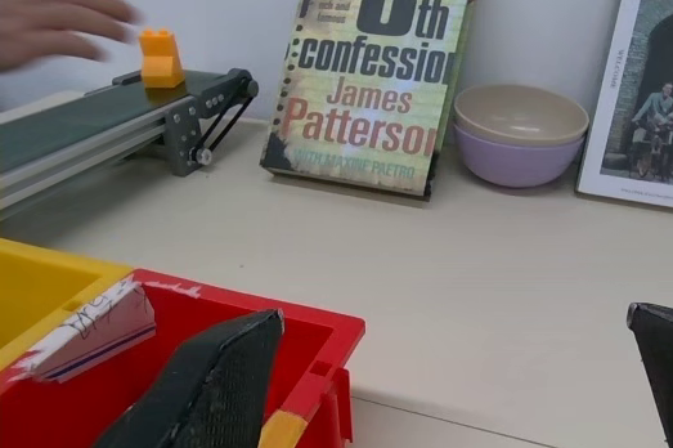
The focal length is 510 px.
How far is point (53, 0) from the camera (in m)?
0.405
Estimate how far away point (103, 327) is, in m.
0.215
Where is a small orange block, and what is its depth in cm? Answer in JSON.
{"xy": [158, 59], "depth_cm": 52.3}
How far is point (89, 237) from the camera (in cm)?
41.8
